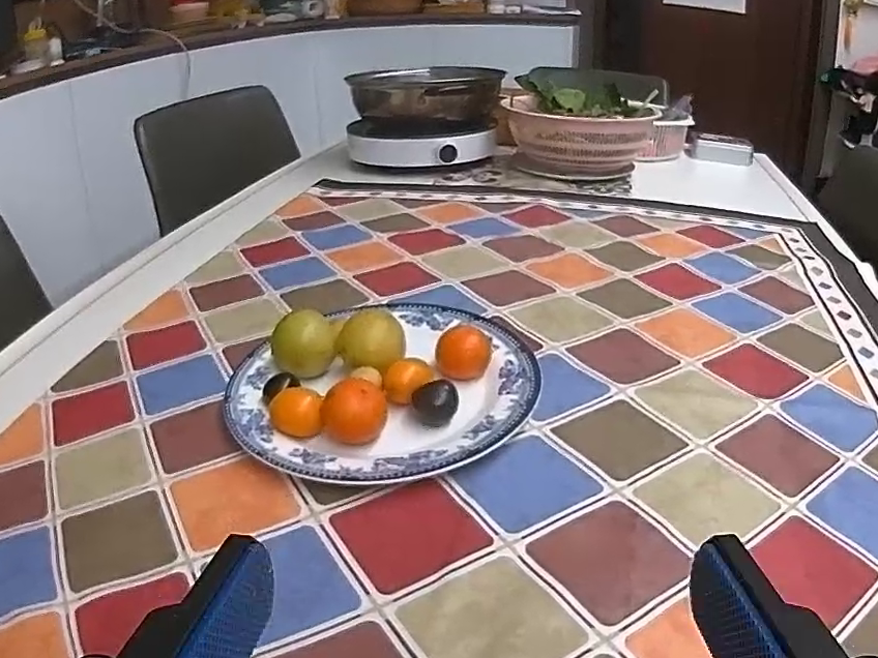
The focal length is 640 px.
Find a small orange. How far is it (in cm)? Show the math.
Location: (354, 406)
Edge pixels: (354, 378), (354, 444)
Span in pixels = 444 − 378 = 66 px
Actual span ≈ 4.1 cm
Distance = focal length × actual span / span in pixels = 640 × 4.1 / 66 = 39.8 cm
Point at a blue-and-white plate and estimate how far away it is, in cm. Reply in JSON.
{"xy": [498, 401], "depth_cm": 42.4}
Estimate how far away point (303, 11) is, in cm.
202.2
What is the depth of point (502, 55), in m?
1.953
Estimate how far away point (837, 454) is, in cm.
38.6
